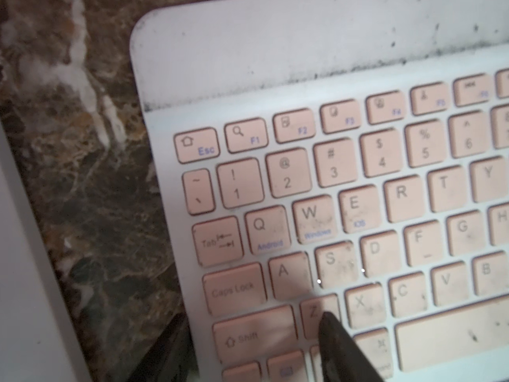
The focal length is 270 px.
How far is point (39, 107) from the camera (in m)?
0.086
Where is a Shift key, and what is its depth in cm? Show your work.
Pixel: (255, 335)
Opposite edges: (215, 344), (295, 326)
Size in the image = √((295 - 215)² + (344 - 326)²) = 82 px
Actual size ≈ 2.8 cm
Distance = focal length · actual size / size in the image = 270 · 2.8 / 82 = 9.2 cm
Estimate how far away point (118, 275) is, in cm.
9.3
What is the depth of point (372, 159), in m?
0.092
